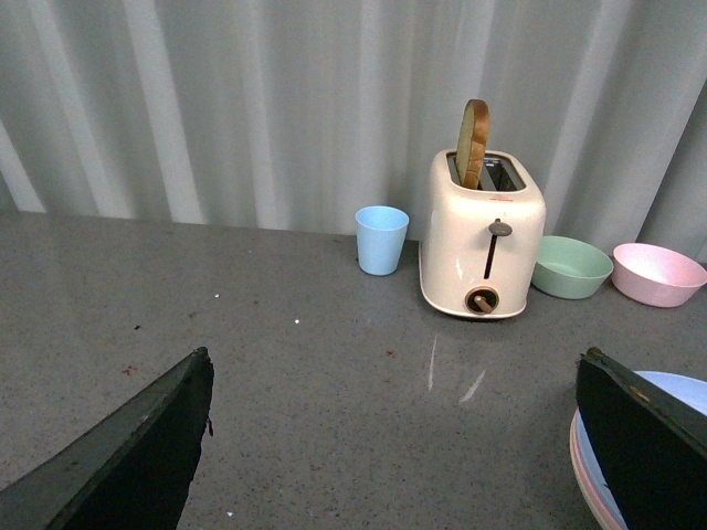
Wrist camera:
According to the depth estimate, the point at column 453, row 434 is 42.2 cm from the camera.
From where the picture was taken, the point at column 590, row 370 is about 9.5 cm away.
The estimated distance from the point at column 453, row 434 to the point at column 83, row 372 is 39.6 cm.
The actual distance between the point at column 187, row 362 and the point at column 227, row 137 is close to 69.1 cm.
